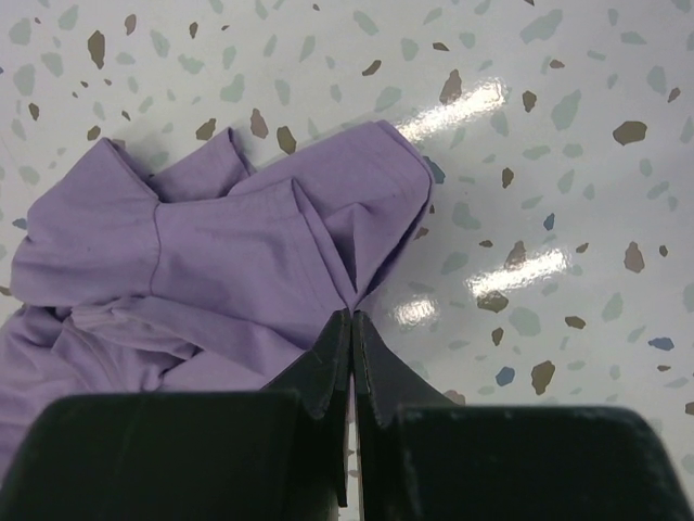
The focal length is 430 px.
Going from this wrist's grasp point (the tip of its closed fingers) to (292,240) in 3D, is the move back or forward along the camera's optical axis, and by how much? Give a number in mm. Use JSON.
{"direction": "forward", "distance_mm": 160}

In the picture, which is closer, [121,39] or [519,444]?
[519,444]

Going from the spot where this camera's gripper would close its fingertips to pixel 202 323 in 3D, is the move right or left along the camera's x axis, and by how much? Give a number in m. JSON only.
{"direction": "left", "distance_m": 0.113}

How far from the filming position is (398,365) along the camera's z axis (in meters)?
0.094

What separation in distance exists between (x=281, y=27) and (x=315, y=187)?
0.107 meters

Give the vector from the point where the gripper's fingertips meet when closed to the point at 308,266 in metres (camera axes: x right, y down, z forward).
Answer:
(-0.033, -0.018, 0.162)

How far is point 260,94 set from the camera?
0.967 feet

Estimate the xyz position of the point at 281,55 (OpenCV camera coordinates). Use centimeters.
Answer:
(-5.0, -14.3, 28.7)

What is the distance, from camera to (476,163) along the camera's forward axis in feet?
0.923

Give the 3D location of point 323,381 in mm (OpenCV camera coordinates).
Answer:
(-6, 23, 84)

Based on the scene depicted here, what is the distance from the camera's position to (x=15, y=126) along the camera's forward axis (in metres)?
0.330

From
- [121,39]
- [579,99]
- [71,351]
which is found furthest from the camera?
[71,351]

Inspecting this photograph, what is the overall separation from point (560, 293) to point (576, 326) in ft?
0.086

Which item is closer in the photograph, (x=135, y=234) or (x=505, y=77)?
(x=505, y=77)

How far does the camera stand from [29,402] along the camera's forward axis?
37.0 cm

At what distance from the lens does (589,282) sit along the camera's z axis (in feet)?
0.936

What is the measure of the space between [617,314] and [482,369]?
0.323ft

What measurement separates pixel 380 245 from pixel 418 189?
46 mm

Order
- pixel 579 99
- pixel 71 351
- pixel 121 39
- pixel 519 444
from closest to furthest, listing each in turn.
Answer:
pixel 519 444
pixel 579 99
pixel 121 39
pixel 71 351

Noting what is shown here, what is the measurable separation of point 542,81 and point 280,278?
8.62 inches

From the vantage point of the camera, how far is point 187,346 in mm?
332

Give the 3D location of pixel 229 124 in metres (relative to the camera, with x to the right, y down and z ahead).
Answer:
(-0.090, -0.102, 0.303)

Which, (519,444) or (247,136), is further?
(247,136)

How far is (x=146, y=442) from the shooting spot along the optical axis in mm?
31

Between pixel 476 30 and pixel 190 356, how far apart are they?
31.0 cm

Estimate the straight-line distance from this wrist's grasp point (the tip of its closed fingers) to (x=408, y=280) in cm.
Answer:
16.1

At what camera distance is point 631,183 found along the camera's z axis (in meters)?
0.268
